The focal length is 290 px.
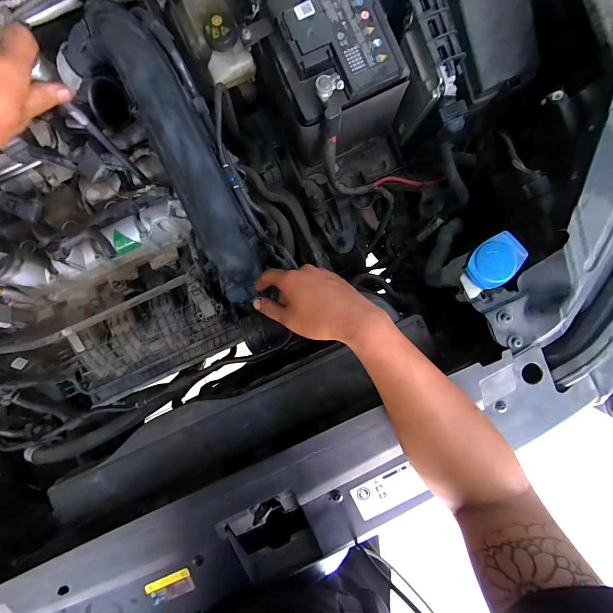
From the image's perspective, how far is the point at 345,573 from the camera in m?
0.48

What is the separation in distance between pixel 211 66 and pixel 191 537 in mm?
700

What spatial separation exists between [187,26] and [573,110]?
590 mm

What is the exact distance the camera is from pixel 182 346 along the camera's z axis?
55.2 centimetres

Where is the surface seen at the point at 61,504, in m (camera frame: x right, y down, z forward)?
(-0.388, 0.315, 0.457)

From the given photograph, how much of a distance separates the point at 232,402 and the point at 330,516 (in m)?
0.21

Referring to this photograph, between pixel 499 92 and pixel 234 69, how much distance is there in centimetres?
41.9

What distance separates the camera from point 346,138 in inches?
20.71

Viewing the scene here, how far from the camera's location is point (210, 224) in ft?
1.38

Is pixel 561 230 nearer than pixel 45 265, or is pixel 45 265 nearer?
pixel 561 230

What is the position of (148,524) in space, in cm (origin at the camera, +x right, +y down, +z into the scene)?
(-19.9, 27.5, 36.3)

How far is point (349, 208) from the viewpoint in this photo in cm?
60.2

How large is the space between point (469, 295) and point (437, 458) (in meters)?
0.21

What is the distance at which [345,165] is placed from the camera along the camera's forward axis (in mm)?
587

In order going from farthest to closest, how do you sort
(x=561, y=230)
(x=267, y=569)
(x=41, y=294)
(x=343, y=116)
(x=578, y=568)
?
(x=41, y=294), (x=343, y=116), (x=267, y=569), (x=561, y=230), (x=578, y=568)

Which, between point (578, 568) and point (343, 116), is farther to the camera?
point (343, 116)

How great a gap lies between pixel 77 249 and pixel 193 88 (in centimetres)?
31.6

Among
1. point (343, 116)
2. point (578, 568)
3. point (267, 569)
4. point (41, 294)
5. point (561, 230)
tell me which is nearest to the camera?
point (578, 568)

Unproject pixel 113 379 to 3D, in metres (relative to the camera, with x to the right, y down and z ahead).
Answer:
(-0.368, 0.139, 0.550)

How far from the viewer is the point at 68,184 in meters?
0.51

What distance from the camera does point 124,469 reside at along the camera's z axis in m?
0.46

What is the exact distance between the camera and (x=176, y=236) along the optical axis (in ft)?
1.70

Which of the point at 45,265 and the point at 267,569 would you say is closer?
the point at 267,569
